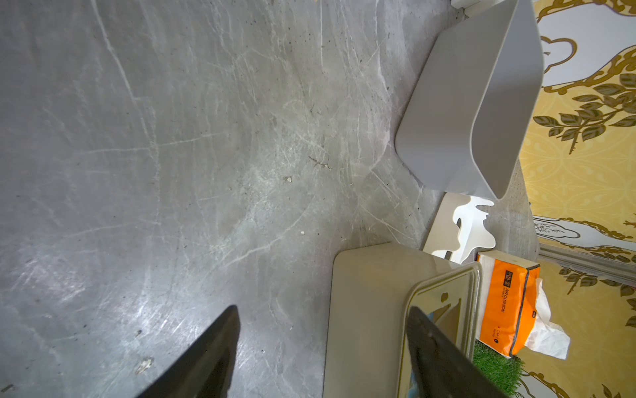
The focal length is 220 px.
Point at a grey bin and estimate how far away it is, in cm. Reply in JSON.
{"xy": [462, 129], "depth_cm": 20.1}
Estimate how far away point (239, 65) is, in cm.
16.7
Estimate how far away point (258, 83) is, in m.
0.176
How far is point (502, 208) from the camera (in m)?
0.497
